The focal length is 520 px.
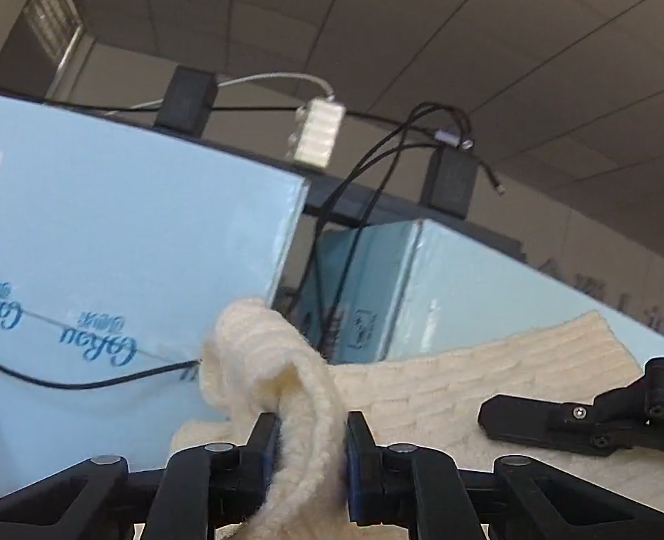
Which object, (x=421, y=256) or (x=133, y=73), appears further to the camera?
(x=133, y=73)

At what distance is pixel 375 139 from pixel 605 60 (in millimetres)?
2230

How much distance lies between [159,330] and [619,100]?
3.153 metres

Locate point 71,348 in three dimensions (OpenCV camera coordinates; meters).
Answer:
(-0.172, 0.050, 0.310)

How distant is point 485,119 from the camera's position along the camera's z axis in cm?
357.4

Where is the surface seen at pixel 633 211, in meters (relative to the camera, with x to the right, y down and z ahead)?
(2.669, -0.550, 4.035)

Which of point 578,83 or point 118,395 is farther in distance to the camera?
point 578,83

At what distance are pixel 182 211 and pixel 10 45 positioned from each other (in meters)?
3.314

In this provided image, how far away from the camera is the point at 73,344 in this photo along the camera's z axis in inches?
12.22

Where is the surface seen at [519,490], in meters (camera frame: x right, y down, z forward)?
(0.034, 0.039, 0.083)

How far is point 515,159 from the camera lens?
4.053 meters

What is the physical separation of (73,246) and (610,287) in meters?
5.124

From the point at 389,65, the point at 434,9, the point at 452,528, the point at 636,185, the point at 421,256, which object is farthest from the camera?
the point at 636,185

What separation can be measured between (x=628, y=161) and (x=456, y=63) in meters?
1.495

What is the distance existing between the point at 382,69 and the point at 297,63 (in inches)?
25.87

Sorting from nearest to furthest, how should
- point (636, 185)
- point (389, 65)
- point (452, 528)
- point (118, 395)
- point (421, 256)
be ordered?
point (452, 528) → point (118, 395) → point (421, 256) → point (389, 65) → point (636, 185)

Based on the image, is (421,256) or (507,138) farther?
(507,138)

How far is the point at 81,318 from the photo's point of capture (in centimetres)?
31.3

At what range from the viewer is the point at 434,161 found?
0.458 m

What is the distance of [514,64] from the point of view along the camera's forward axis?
276.5cm

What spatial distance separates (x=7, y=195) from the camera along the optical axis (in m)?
0.310

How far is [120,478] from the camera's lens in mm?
86

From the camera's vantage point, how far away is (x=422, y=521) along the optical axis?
74 millimetres
